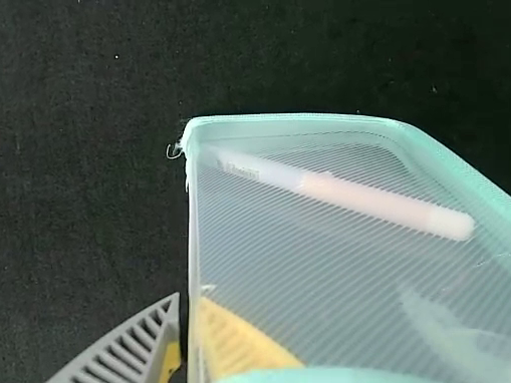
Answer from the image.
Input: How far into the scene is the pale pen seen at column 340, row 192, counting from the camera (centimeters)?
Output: Depth: 19.2 centimeters.
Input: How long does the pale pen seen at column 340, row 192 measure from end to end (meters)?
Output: I make the pale pen seen at column 340, row 192 about 0.108 meters.
